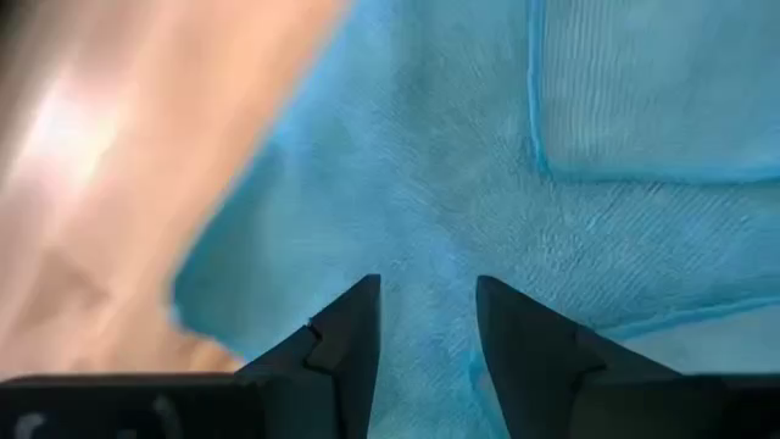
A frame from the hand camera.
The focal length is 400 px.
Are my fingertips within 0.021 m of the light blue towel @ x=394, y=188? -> No
